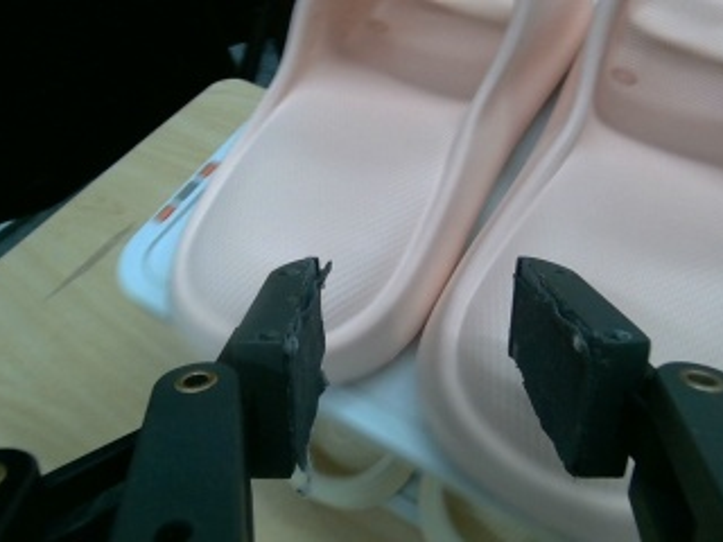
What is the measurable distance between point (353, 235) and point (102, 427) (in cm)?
25.0

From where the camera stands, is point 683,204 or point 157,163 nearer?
point 683,204

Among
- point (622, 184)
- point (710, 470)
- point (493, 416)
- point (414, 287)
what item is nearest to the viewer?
point (710, 470)

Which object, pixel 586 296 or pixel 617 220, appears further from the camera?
pixel 617 220

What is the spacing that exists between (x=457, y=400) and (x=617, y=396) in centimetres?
7.2

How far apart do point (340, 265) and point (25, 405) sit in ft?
0.962

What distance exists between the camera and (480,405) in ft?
0.450

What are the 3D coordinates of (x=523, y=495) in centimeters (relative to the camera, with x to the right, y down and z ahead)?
(3.9, 5.4, 11.6)

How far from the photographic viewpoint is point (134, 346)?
36.6 cm

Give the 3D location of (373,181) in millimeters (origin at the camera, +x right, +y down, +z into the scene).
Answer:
(6, -38, 211)

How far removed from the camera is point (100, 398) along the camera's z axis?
346 mm

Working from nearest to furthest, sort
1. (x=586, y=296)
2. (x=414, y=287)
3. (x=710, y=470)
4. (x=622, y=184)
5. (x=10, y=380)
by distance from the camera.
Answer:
(x=710, y=470) < (x=586, y=296) < (x=414, y=287) < (x=622, y=184) < (x=10, y=380)

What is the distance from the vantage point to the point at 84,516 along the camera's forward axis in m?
0.061

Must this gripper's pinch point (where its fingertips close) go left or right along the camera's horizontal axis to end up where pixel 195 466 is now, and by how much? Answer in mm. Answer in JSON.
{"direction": "left", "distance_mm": 31}

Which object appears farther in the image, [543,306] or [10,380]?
[10,380]

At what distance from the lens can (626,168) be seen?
7.94 inches

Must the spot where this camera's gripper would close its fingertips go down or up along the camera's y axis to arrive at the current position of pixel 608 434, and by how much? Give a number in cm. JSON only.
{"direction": "down", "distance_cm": 1.9}

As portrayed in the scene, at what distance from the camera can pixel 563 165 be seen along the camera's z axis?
20.3 cm

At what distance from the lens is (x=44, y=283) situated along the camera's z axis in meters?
0.407

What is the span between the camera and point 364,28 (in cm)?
23.7

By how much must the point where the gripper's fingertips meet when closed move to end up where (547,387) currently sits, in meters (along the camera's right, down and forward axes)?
(0.020, 0.014, -0.026)

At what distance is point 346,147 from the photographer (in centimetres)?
22.0

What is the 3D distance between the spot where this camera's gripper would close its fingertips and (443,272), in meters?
0.072

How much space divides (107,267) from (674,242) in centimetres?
39.8

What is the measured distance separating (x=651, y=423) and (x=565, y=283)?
2.9 cm

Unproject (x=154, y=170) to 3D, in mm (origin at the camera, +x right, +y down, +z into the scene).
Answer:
(-194, -95, 468)

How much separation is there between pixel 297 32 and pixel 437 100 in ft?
0.240
